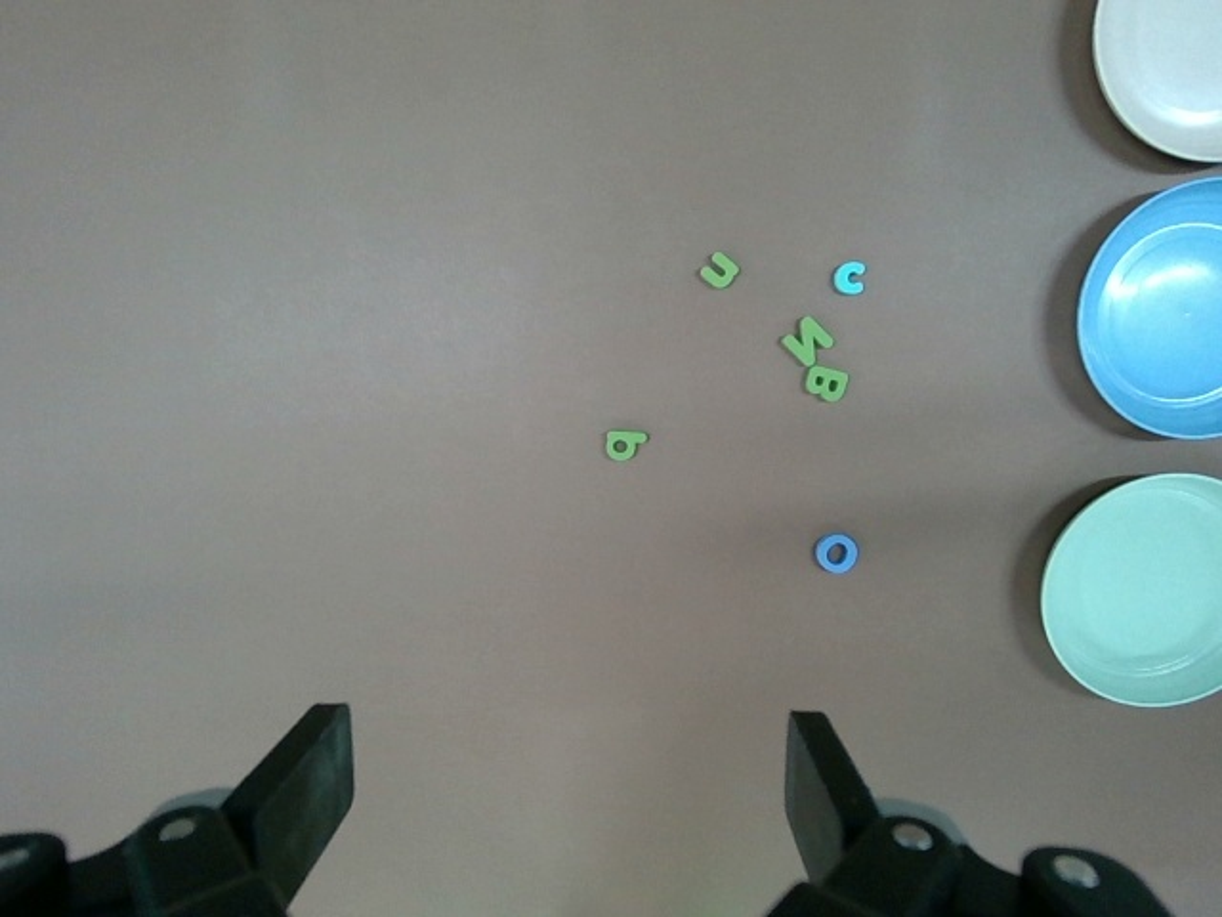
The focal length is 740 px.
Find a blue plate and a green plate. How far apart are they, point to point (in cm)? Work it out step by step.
Blue plate: at (1152, 287), depth ≈ 58.2 cm
Green plate: at (1135, 564), depth ≈ 61.5 cm
Difference in the image plane ≈ 22.4 cm
Depth difference = 61.5 - 58.2 = 3.3 cm
Straight-line distance = sqrt(difference in the image plane^2 + depth difference^2) = sqrt(22.4^2 + 3.3^2) = 22.6 cm
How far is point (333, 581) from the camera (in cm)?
64.3
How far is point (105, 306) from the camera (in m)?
0.612
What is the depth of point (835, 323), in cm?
60.0
